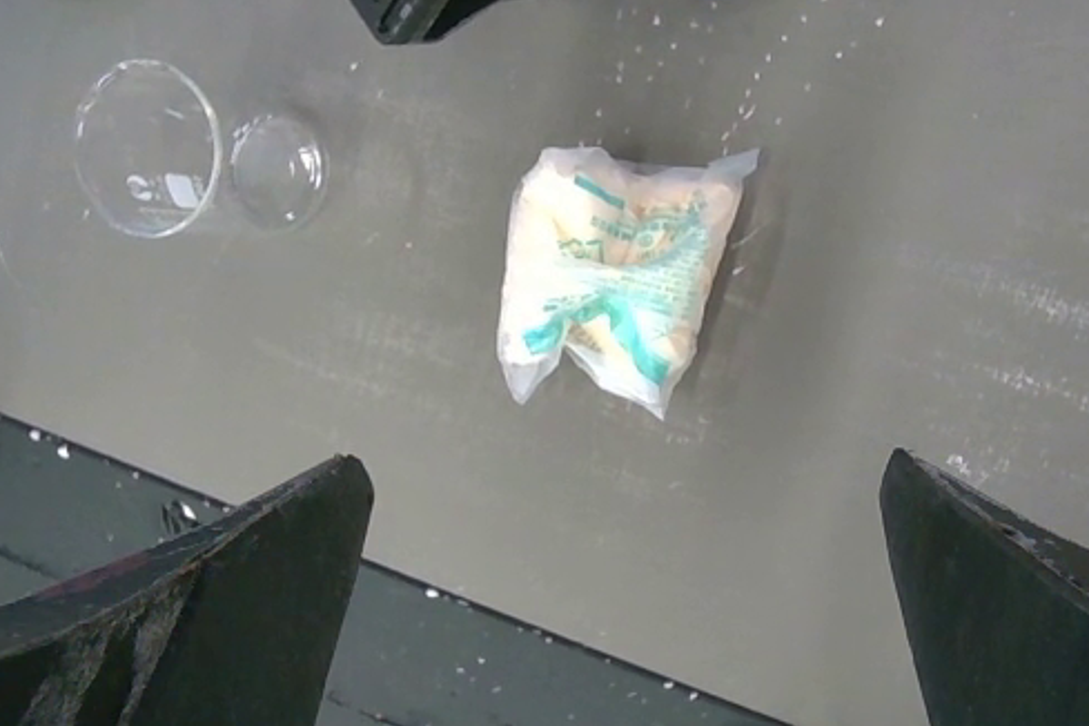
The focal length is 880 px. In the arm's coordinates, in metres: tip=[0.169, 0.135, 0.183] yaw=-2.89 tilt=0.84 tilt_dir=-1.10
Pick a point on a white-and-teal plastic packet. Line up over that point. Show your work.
White-and-teal plastic packet: pixel (613, 241)
Where the gripper would land: (741, 384)
Offset right in the image ≈ -0.041 m
Offset up in the image ≈ 0.051 m
Image right, in the arm's axes = (cos(yaw), sin(yaw)) = (cos(-2.89), sin(-2.89)) = (-0.969, -0.249)
Image up, in the arm's axes = (-sin(yaw), cos(yaw)) = (0.249, -0.969)
Move = offset right · image right + offset up · image up = -0.041 · (-0.969, -0.249) + 0.051 · (0.249, -0.969) = (0.052, -0.039) m
Target = tip + move = (0.169, 0.135) + (0.052, -0.039) = (0.221, 0.096) m
Length of the move = √(0.052² + (-0.039)²) = 0.065 m
Lined up already (within 0.02 m)? 0.065 ≥ 0.02, so no
